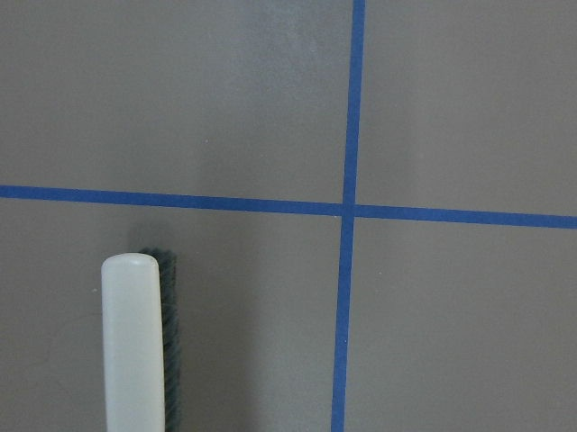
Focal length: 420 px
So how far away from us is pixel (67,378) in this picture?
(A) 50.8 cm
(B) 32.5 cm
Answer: (B)
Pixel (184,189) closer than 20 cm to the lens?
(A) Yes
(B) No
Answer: (B)
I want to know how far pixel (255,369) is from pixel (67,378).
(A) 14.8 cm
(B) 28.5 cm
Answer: (A)
